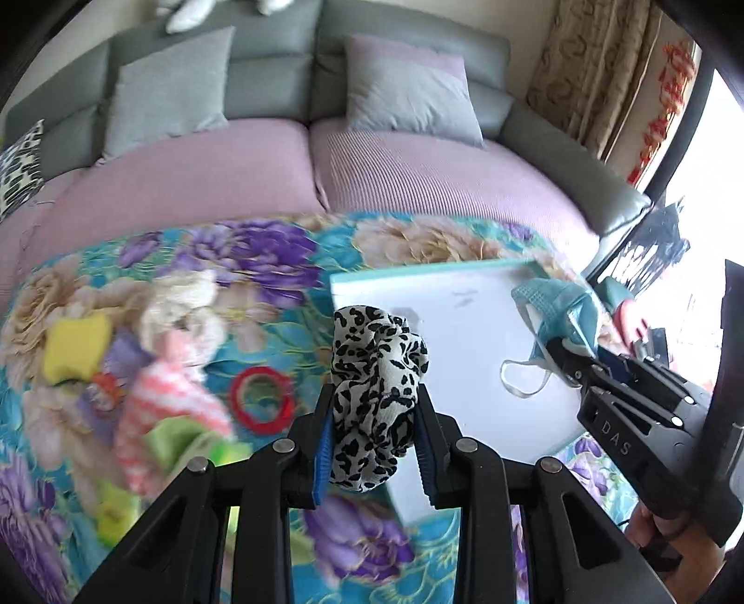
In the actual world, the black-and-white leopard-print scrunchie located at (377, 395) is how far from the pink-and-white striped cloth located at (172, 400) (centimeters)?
Roughly 14.2 cm.

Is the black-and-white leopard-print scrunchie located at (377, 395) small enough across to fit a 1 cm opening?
nope

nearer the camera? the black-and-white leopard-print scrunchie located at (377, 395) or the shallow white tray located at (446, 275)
The black-and-white leopard-print scrunchie.

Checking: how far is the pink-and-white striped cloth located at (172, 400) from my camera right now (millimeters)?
Approximately 147 mm.

